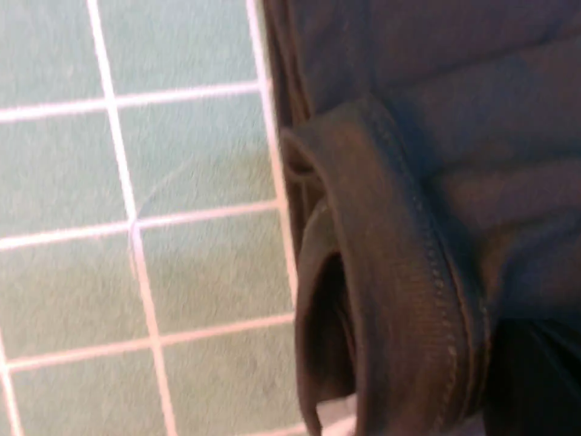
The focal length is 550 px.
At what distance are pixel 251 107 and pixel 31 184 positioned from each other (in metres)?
0.071

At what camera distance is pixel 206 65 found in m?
0.171

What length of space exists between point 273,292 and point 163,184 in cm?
4.9

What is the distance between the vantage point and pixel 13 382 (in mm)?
175

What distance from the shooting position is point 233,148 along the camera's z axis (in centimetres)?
17.4

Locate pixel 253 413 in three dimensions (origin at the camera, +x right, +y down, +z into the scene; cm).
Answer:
(-1.2, 6.5, 18.3)

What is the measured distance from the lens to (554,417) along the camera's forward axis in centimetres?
8.3

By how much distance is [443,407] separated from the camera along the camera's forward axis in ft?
0.348

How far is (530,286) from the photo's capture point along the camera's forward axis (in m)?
0.116

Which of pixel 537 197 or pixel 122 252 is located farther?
pixel 122 252

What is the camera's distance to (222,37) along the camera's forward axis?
171mm

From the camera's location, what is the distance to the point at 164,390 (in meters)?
0.179

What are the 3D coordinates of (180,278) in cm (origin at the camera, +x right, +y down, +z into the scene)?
(-3.5, 2.0, 17.6)

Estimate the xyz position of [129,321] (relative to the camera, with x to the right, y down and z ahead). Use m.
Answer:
(-0.051, 0.033, 0.176)

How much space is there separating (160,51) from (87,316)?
8.5 cm

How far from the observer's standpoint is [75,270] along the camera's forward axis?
17.3 centimetres

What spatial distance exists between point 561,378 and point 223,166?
4.54 inches

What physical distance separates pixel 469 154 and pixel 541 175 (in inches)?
0.67

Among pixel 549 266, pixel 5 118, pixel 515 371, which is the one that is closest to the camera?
pixel 515 371

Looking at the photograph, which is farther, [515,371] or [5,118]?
[5,118]

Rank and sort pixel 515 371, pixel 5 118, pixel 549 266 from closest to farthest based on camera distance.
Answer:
pixel 515 371, pixel 549 266, pixel 5 118

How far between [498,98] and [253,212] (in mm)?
81
